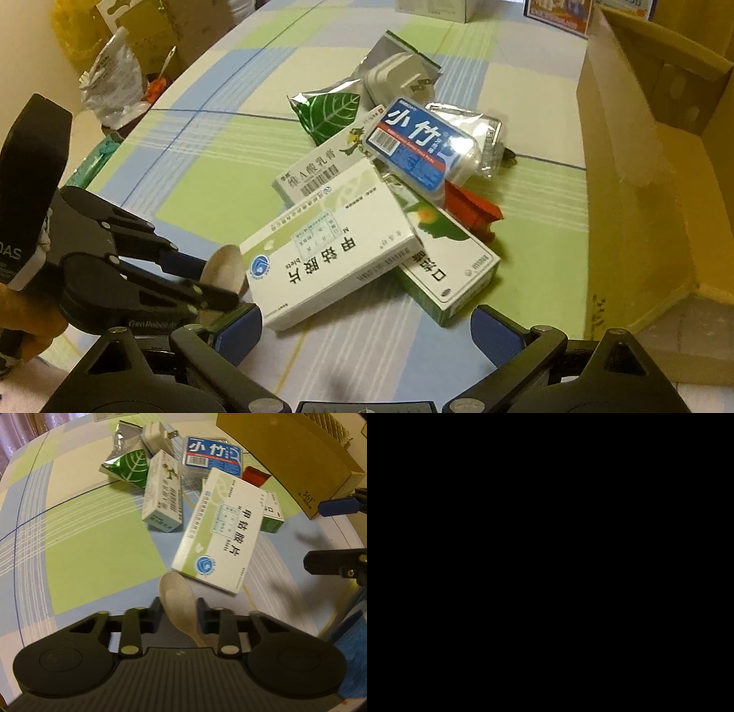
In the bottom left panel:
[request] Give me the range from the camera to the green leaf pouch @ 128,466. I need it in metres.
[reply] Approximately 0.203 metres.
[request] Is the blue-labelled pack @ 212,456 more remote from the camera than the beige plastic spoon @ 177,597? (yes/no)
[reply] yes
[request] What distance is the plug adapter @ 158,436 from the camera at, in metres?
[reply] Roughly 0.206 metres.
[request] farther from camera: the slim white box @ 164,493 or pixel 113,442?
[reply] Pixel 113,442.
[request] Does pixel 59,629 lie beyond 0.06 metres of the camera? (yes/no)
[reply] yes
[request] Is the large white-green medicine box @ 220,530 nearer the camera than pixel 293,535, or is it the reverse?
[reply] The large white-green medicine box @ 220,530 sits closer.
